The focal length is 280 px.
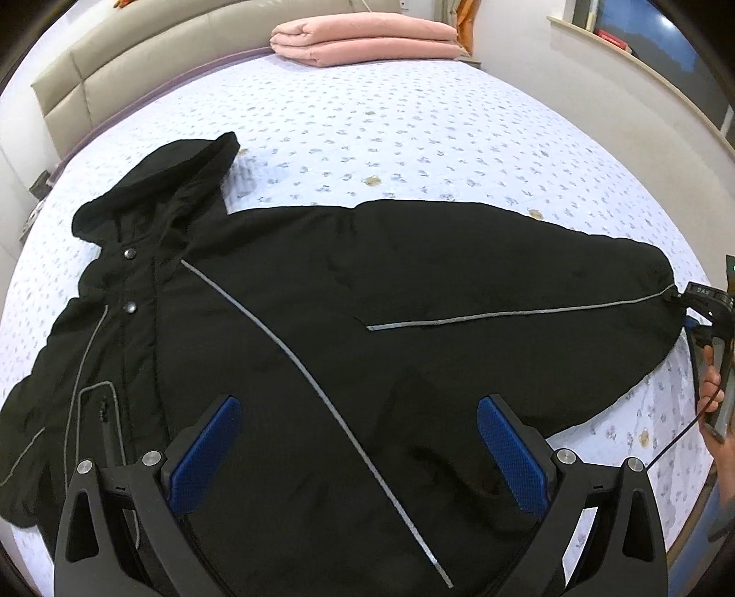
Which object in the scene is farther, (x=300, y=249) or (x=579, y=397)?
(x=300, y=249)

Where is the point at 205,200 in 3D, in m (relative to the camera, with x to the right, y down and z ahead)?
(-0.188, -0.135, 0.282)

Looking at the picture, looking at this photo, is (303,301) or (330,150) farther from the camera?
(330,150)

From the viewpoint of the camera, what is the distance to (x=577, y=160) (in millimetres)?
392

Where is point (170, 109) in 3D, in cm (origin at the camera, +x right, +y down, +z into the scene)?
(-63.0, -66.8, 58.0)

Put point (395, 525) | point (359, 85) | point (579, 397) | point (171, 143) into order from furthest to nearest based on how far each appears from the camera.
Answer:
point (359, 85) > point (171, 143) > point (579, 397) > point (395, 525)

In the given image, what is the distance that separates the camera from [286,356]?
198 millimetres

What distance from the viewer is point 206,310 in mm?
217

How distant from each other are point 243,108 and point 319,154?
345mm

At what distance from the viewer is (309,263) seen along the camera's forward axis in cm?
23.6

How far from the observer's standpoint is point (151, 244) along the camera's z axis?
0.791ft

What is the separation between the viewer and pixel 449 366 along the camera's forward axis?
7.25 inches

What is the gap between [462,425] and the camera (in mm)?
161

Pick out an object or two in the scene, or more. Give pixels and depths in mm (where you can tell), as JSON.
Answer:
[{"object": "bed", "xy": [413, 137], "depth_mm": 380}, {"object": "headboard", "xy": [137, 69]}]

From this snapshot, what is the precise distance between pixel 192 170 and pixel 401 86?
531mm

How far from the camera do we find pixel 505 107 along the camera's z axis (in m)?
0.49

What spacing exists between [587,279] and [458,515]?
0.858 feet

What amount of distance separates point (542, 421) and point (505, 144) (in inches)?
17.80
